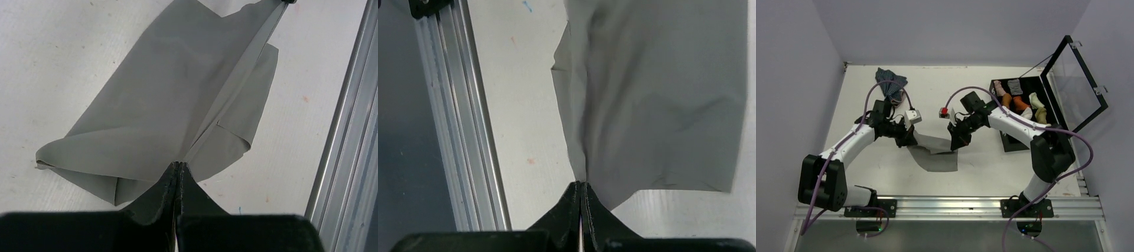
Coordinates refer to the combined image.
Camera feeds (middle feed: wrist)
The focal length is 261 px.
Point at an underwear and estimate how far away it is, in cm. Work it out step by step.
Pixel: (663, 90)
Edge pixels: (570, 93), (746, 93)
Size in the image = 746 − 570 = 176 px
True size ≈ 14.2 cm
Distance = focal length × true size ÷ size in the image = 261 × 14.2 ÷ 176 = 21.1 cm
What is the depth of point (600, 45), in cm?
22.4
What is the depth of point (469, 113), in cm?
31.1
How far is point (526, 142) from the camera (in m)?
0.280
